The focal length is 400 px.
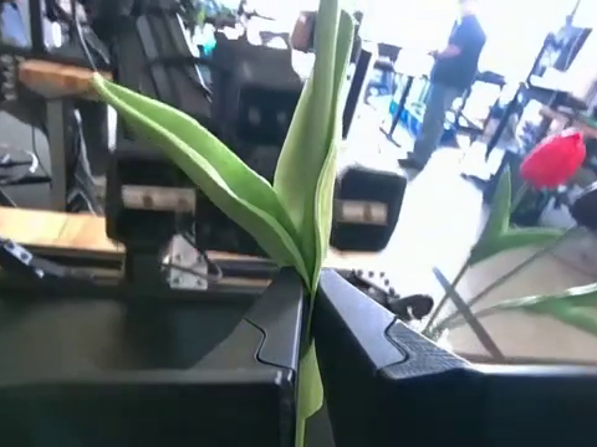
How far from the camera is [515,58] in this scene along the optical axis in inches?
148.75

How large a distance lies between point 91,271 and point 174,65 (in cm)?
29.4

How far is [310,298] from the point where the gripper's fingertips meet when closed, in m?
0.015

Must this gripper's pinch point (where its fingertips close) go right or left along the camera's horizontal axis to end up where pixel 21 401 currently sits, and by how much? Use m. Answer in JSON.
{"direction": "left", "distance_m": 0.028}

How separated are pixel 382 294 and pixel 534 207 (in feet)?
10.456

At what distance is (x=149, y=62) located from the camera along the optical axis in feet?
1.334

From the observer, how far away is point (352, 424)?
7.2 cm

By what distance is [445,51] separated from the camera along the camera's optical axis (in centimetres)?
352.3

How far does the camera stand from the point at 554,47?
3.521 m

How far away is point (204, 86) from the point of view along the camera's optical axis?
397mm

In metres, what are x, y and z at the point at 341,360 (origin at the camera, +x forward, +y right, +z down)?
(0.076, 0.008, 0.026)

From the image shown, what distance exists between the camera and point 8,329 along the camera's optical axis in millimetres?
435

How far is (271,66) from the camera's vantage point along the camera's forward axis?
0.919 feet

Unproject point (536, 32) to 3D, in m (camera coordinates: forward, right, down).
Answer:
(3.607, 2.072, -1.665)

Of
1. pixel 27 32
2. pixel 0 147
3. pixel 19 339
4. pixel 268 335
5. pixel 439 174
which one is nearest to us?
pixel 268 335

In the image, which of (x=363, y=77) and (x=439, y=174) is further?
(x=439, y=174)

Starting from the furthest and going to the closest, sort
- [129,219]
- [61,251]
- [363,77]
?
[363,77] → [61,251] → [129,219]

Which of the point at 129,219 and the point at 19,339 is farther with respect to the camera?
the point at 19,339

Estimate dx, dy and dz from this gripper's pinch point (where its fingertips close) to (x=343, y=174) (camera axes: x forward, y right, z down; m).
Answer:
(0.157, 0.025, -0.050)

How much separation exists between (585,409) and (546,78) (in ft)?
14.342

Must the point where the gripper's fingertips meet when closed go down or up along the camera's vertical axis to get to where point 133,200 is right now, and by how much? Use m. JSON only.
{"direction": "up", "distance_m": 0.031}

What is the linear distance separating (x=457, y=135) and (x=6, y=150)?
421.3 cm

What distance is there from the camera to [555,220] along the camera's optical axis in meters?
3.408

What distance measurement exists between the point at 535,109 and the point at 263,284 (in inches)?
152.25

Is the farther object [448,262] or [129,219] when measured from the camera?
[448,262]

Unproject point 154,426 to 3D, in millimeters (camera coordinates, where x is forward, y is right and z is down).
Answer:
(35, -13, 18)

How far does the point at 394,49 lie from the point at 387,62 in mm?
136
